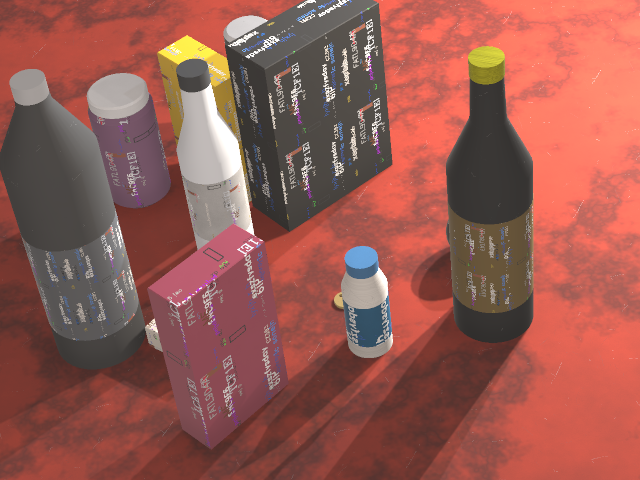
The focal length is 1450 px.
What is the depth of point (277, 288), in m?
1.448
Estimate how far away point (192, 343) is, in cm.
121.5
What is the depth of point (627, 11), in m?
1.742
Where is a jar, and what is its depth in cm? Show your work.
Location: (129, 140)
Endpoints: (112, 74), (145, 206)
Span in the image = sqrt((145 - 112)^2 + (206 - 74)^2) = 136 px
Real span ≈ 14.6 cm
Distance from the camera = focal length * real span / span in the image = 1450 * 14.6 / 136 = 155.7 cm
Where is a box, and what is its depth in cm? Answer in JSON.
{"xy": [220, 334], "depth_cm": 123.9}
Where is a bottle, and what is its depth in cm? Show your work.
Location: (209, 159)
Endpoints: (178, 157), (237, 145)
Span in the image = sqrt((237 - 178)^2 + (157 - 145)^2) = 60 px
Real span ≈ 5.8 cm
Distance from the camera = focal length * real span / span in the image = 1450 * 5.8 / 60 = 140.2 cm
